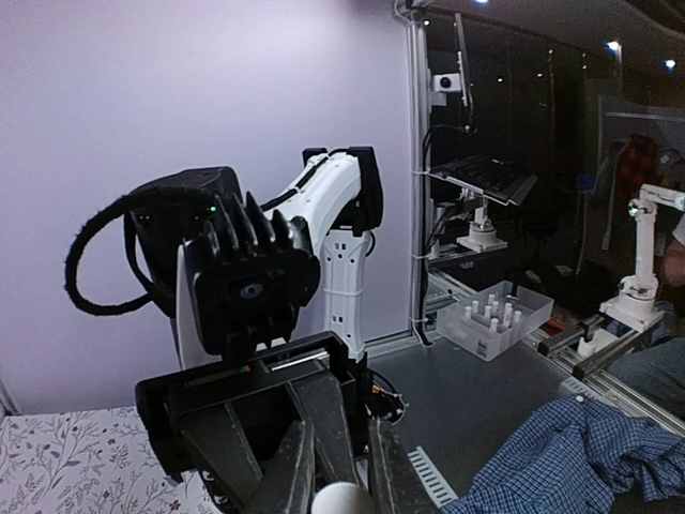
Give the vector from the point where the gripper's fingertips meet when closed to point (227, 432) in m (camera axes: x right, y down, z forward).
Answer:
(-0.041, 0.014, 0.025)

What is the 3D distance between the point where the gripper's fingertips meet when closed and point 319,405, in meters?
0.04

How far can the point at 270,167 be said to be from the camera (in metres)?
0.65

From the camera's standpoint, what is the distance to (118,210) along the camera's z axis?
4.83 inches

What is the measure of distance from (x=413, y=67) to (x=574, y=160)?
357.8 cm

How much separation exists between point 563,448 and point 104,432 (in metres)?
0.78

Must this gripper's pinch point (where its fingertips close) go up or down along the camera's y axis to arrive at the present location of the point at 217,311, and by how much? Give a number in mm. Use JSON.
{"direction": "up", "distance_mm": 34}

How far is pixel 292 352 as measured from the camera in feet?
0.53

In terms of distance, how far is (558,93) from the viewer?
3327 millimetres

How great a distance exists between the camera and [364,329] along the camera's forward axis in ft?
2.69

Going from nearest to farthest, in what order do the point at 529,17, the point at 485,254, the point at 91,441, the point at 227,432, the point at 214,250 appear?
the point at 214,250 < the point at 227,432 < the point at 91,441 < the point at 485,254 < the point at 529,17

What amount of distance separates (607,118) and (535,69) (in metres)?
1.12

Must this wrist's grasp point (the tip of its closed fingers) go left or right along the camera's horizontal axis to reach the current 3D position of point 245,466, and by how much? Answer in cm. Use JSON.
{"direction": "left", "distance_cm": 3.3}

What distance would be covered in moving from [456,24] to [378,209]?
15.80 inches

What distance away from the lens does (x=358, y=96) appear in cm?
65.8

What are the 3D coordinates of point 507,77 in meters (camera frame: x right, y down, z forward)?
(2.050, -2.119, 3.776)

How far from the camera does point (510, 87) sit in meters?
3.80

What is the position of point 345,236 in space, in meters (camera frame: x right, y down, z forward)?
(0.008, -0.022, 0.496)

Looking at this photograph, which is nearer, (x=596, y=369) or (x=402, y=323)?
(x=596, y=369)

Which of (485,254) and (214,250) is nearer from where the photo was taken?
(214,250)

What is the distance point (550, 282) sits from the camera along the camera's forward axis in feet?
4.45

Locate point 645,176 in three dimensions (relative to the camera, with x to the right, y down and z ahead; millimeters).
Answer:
(1162, -287, 1025)

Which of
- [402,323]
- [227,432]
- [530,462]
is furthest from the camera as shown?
[402,323]

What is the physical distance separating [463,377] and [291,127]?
588 mm

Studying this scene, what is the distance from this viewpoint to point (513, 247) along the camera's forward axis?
134.1 centimetres

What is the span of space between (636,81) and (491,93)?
1721 millimetres

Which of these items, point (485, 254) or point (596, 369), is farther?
point (485, 254)
